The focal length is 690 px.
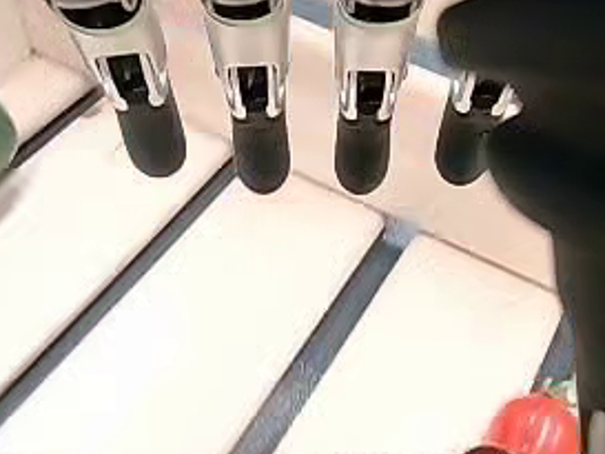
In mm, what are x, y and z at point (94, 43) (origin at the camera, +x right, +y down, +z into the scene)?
(-37, -31, 137)

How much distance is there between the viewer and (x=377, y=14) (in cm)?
13.9

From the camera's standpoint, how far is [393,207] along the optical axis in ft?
0.918

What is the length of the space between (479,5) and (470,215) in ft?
0.685

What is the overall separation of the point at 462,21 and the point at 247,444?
175 mm

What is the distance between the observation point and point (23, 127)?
0.301 meters

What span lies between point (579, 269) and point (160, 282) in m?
0.212

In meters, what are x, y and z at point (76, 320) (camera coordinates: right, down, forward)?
(-0.079, 0.033, 0.245)

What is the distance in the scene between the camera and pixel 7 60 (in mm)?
304

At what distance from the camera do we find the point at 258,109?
0.165 m

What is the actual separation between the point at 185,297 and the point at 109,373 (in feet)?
0.128

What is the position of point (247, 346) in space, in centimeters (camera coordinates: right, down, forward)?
(-2.0, 4.2, 24.0)

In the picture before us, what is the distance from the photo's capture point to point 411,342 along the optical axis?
24.3 centimetres

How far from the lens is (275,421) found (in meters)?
0.218

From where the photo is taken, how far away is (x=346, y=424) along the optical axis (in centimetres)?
22.0

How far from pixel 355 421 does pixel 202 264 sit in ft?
0.281

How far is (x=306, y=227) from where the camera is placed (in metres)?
0.278

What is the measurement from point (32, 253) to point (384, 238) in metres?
0.132
